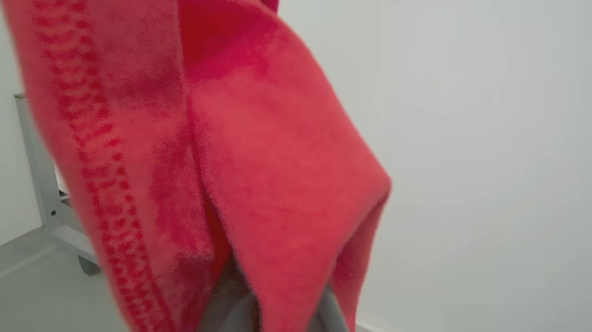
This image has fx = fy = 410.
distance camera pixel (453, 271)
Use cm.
63.3cm
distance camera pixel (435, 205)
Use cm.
61.4cm
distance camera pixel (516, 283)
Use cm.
58.6cm
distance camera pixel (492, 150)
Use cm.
54.8cm
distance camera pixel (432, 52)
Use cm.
55.0cm
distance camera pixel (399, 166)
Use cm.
62.4cm
